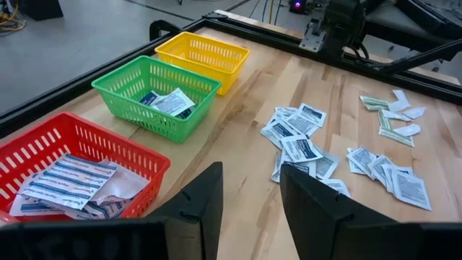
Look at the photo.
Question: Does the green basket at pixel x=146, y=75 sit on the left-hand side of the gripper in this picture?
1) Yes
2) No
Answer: 1) Yes

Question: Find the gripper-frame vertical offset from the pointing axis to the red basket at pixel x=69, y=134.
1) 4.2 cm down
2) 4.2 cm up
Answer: 1) 4.2 cm down

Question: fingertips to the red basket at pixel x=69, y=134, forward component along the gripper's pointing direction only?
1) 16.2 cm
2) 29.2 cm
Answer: 1) 16.2 cm

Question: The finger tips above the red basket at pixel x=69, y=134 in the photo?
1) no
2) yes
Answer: 1) no

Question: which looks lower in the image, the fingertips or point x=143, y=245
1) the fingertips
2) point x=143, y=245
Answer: 2) point x=143, y=245

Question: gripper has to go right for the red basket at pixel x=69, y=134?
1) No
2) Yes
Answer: 1) No

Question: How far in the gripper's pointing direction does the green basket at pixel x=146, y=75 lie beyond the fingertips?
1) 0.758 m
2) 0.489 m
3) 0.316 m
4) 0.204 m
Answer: 3) 0.316 m

